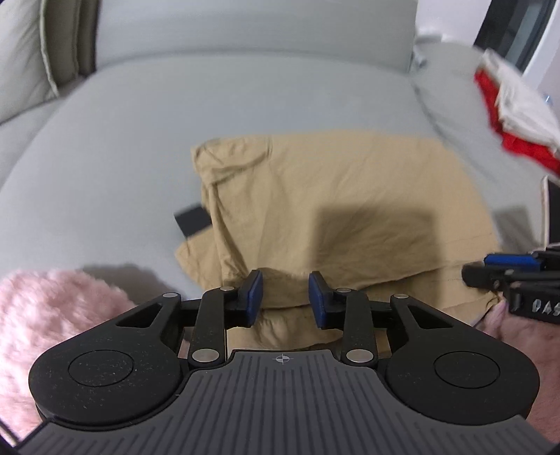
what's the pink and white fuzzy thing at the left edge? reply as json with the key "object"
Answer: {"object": "fluffy pink and white fabric, maybe a blanket or rug"}
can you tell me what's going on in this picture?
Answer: a black two-fingered gripper is up against a folded tan cloth lying on a grey padded surface, with fuzzy pink and white material on either side.
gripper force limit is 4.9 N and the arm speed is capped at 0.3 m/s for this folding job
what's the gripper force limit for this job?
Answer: 4.9 N
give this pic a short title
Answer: gripper reaching for folded cloth
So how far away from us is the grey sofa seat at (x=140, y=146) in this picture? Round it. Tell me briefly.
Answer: Estimated at 0.31 meters.
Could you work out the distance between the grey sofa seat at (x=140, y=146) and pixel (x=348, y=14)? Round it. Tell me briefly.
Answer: 0.53 meters
